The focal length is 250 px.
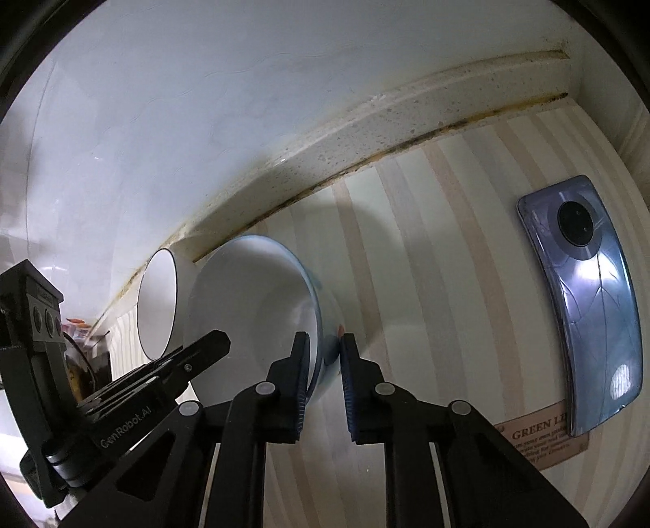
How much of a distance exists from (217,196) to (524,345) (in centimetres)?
25.1

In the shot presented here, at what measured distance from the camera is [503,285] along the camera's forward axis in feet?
0.375

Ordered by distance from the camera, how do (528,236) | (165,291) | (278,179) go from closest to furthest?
1. (528,236)
2. (278,179)
3. (165,291)

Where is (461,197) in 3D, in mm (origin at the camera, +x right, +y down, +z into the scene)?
(85, -48, 134)

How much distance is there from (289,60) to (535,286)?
0.188 metres

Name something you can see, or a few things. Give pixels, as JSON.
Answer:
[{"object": "blue-grey phone", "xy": [585, 301]}, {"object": "brown card", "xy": [544, 441]}]

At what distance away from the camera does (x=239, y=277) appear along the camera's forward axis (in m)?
0.171

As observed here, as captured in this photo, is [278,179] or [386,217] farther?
[278,179]

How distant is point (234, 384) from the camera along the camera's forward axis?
158mm

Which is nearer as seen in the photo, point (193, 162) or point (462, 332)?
point (462, 332)

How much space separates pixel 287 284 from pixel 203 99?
0.141m

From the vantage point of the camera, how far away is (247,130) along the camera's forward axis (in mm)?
148

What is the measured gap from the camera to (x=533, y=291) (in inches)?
4.08

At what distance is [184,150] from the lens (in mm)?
145

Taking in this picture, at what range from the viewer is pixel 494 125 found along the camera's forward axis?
125mm

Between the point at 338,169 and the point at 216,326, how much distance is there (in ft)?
0.493

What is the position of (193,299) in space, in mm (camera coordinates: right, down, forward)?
(-92, 18, 160)

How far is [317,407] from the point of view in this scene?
15.8 centimetres
